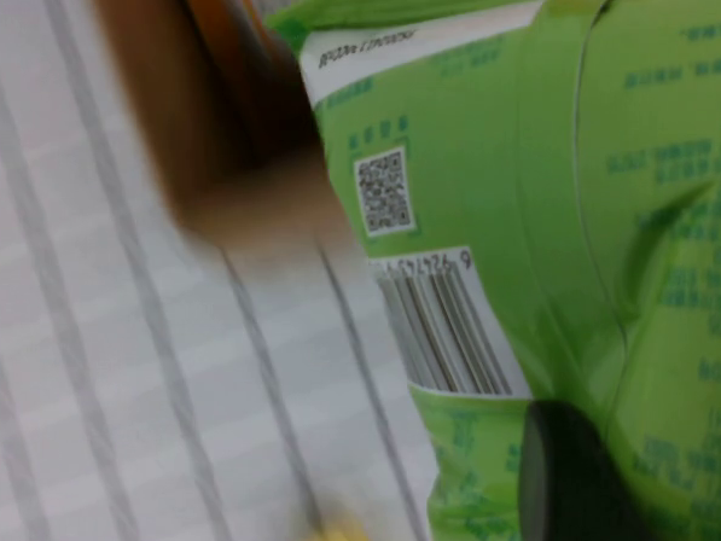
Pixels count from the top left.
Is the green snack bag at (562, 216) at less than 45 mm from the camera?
No.

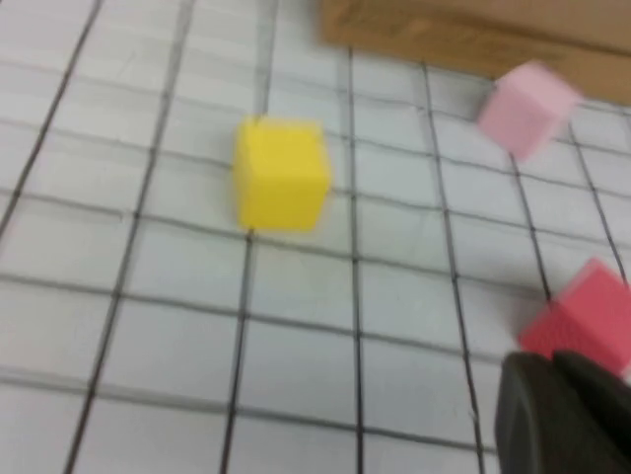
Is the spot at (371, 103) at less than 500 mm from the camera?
Yes.

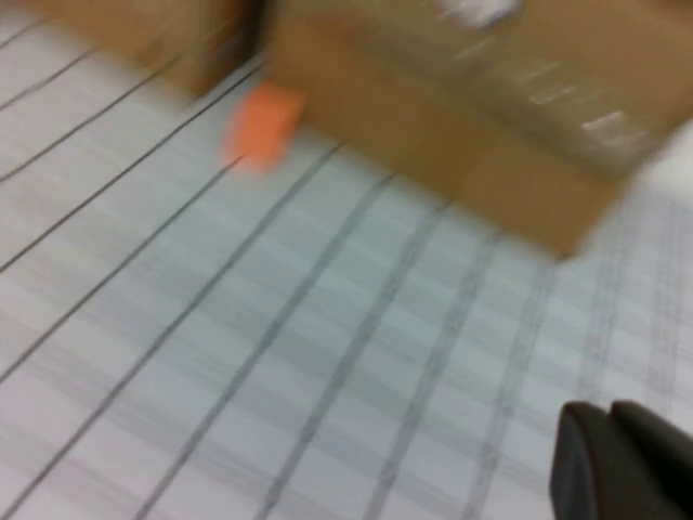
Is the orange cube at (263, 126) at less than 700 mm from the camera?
Yes.

